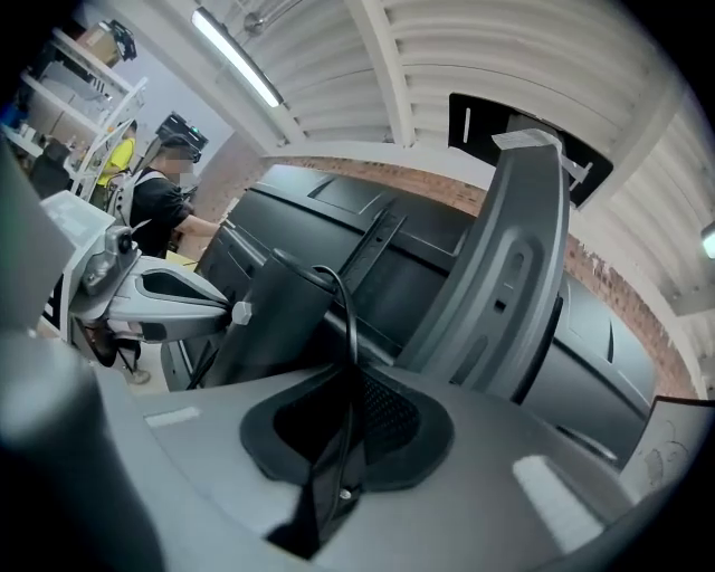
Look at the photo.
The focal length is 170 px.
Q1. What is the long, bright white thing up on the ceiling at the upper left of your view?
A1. It's a tube-style ceiling light that is switched on.

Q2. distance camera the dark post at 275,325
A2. Approximately 3.1 inches.

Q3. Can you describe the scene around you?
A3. I'm looking through a wide, round lens at an indoor workspace with a pale ribbed ceiling, a tube light and a strip of brick wall. Large dark grey panels and parts fill the middle of the view, with a pale surface in front of them. On the left are a person in dark clothes, someone in bright yellow, some shelving and a white and grey machine.

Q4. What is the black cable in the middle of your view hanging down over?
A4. It hangs down over the dark, black-rimmed recess in the pale surface.

